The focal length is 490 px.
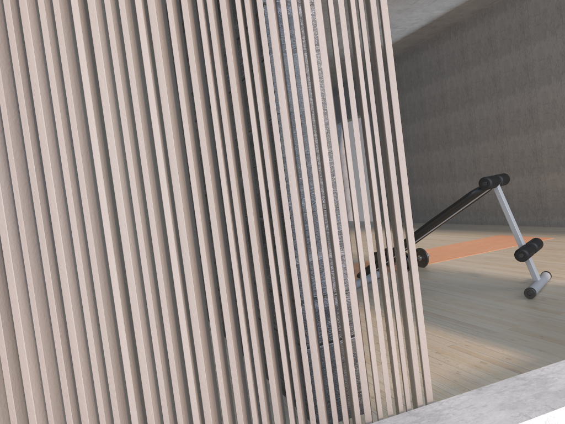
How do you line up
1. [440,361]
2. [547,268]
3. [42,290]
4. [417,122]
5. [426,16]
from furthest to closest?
[417,122], [426,16], [547,268], [440,361], [42,290]

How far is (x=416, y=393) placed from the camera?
1.22m

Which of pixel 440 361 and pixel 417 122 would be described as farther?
pixel 417 122

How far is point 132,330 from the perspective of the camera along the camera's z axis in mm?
1019

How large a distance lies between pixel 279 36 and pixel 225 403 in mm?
818

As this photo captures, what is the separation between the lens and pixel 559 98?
5.40 meters

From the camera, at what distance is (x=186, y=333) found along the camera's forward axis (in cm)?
101

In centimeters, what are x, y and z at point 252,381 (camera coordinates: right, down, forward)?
(-7, 37, 106)

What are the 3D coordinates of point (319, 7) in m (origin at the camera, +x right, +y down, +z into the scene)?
(0.09, -0.47, 1.12)

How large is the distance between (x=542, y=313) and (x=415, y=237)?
981mm

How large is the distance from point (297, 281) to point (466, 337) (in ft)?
5.33

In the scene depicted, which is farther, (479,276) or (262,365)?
(479,276)

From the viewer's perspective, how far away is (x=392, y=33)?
672 cm

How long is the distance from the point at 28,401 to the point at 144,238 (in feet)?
1.20

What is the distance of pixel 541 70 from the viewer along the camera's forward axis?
5.56 m

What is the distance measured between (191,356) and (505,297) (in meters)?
2.52

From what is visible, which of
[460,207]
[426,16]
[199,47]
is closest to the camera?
[199,47]

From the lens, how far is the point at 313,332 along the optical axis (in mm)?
1113

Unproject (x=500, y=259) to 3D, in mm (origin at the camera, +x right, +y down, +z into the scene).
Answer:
(1864, 408, 4179)

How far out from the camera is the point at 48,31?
925mm

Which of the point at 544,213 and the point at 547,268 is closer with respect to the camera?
the point at 547,268

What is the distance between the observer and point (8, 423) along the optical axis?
3.02ft

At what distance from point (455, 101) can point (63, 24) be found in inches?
265
